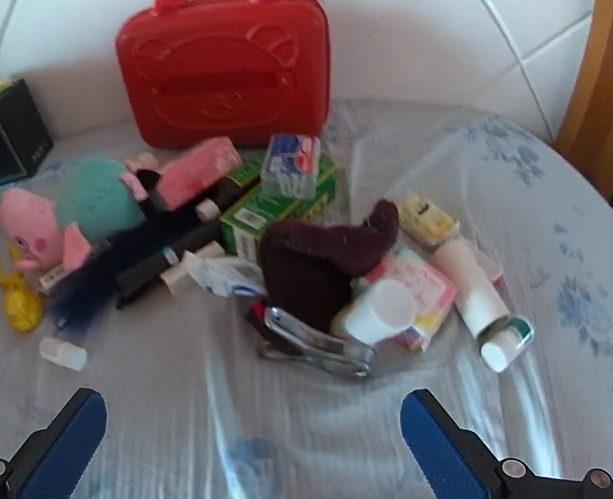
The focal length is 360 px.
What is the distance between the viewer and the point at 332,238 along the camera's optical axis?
26.2 cm

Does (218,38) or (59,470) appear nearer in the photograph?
(59,470)

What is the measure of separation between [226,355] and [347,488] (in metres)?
0.158

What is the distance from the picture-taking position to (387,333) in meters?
0.267

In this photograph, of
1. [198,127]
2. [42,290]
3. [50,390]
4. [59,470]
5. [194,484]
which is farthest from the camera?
[198,127]

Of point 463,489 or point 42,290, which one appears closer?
point 463,489

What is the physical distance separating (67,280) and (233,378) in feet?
0.702

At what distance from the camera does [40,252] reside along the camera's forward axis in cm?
31.5

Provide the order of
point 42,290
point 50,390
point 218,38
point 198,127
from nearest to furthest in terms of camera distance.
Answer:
1. point 50,390
2. point 42,290
3. point 218,38
4. point 198,127

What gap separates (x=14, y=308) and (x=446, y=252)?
0.463 m

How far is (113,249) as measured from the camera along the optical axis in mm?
344

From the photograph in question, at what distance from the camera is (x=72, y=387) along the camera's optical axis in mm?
274

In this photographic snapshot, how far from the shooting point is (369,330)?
0.874 ft

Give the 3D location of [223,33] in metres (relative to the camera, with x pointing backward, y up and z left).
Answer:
(-0.373, 0.265, 0.089)

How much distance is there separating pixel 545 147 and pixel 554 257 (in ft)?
1.076

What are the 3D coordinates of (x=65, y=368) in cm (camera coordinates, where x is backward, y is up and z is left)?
(-28.7, -11.6, 24.0)

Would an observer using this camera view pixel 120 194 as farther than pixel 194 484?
Yes

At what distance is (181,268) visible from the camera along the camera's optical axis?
345 millimetres

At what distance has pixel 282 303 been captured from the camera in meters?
0.288

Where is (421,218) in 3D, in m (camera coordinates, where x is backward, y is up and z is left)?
(-0.396, 0.036, -0.132)

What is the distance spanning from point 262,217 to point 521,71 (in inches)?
25.63

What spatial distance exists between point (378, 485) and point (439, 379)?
4.31 inches

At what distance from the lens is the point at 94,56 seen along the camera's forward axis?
1.625ft
